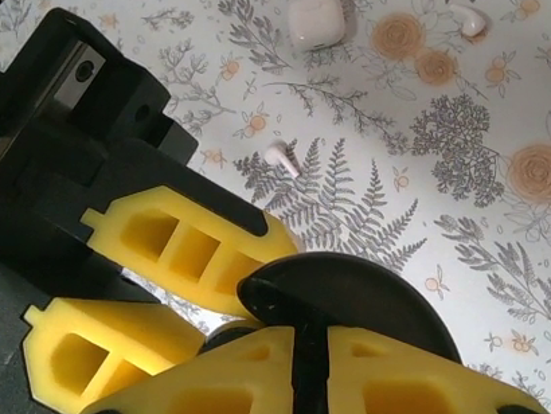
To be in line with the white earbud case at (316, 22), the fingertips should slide 1.4cm to the right.
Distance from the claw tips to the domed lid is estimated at 1.0cm.
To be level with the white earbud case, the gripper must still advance 34.8cm.
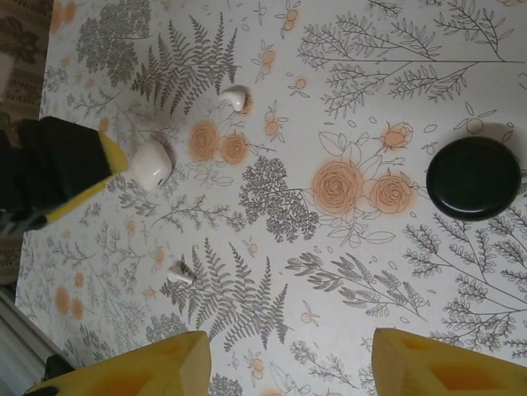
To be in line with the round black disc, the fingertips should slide 10.5cm to the right.
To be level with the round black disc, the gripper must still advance 11.4cm.
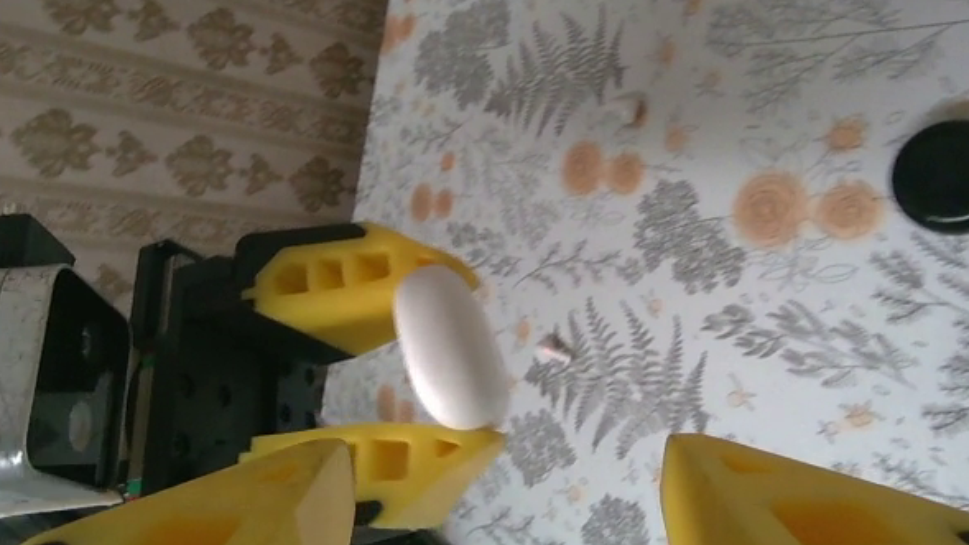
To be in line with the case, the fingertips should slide 1.3cm to the left.
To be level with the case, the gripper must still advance 6.5cm.
